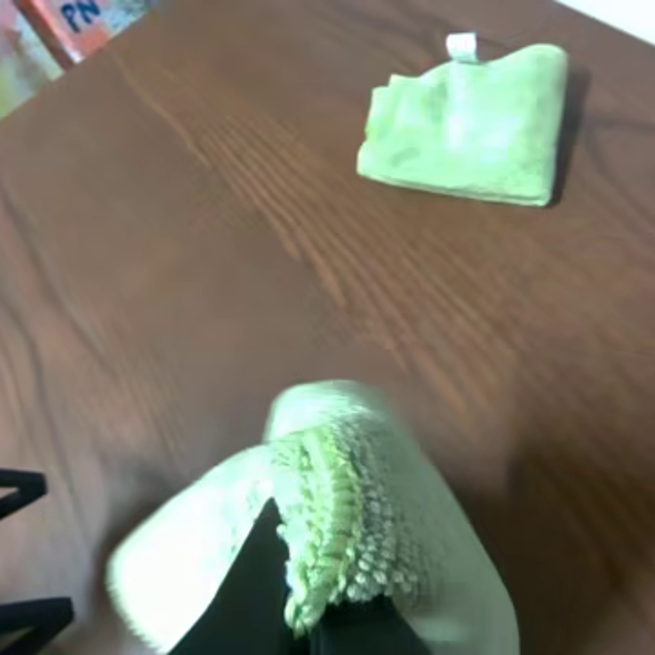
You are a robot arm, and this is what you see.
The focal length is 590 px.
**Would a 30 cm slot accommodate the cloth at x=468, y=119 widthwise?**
Yes

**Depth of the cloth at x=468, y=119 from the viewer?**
0.467 m

